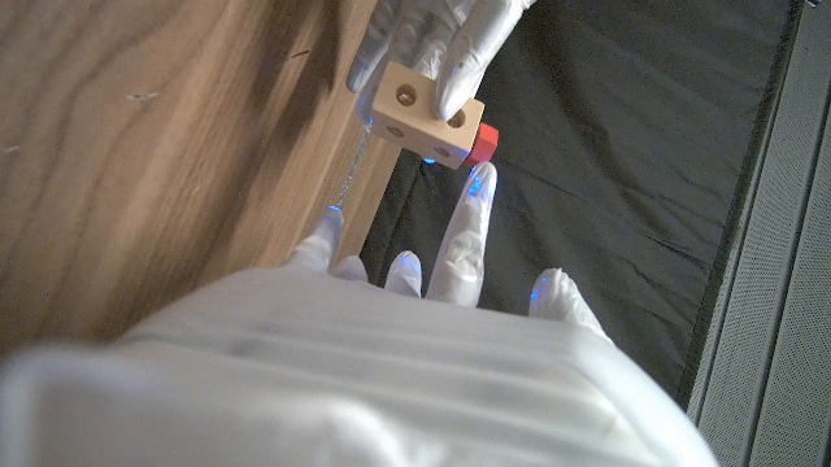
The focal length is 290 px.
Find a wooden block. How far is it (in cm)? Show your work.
Location: (436, 138)
Edge pixels: (377, 95), (473, 140)
Size in pixels = √((473 − 377)² + (140 − 95)²) = 106 px
Physical size ≈ 6.0 cm
Depth = focal length × physical size ÷ size in pixels = 290 × 6.0 ÷ 106 = 16.4 cm
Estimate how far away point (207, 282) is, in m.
0.20
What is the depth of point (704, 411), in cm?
110.5
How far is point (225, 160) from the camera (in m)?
0.18
